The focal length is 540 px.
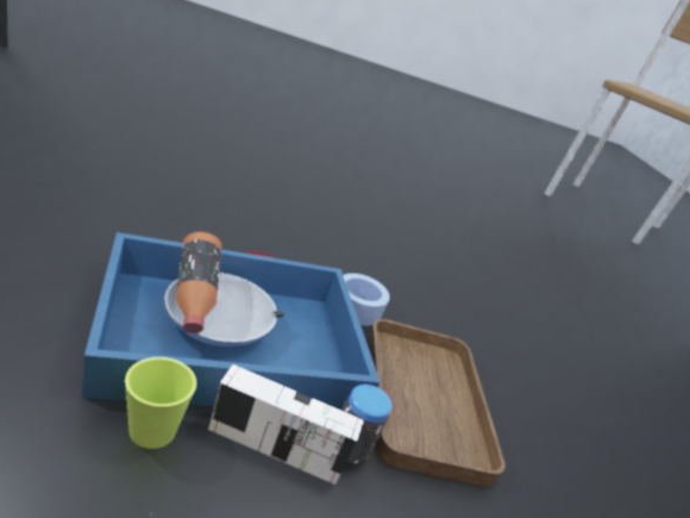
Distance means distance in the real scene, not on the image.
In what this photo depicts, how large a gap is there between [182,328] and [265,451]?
0.757 ft

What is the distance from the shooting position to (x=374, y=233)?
1.390 meters

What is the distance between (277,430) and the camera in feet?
2.219

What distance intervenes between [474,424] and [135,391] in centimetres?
53.8

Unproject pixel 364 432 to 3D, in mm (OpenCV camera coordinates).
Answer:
(26, 230, 698)

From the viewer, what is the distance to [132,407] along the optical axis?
0.617 metres

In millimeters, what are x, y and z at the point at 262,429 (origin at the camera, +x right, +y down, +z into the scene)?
(-107, 220, 682)

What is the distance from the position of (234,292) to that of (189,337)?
0.438ft

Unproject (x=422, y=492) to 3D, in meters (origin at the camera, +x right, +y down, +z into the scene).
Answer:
(0.108, 0.325, 0.730)

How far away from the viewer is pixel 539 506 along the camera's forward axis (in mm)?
775

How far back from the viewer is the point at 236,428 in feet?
2.271

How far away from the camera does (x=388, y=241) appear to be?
4.532ft

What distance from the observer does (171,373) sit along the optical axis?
67.4cm

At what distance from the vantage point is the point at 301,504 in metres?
0.654

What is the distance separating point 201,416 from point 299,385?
0.459 feet

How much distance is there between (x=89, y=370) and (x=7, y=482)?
5.94 inches

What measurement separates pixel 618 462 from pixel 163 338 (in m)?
0.796

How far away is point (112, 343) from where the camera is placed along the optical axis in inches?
30.72
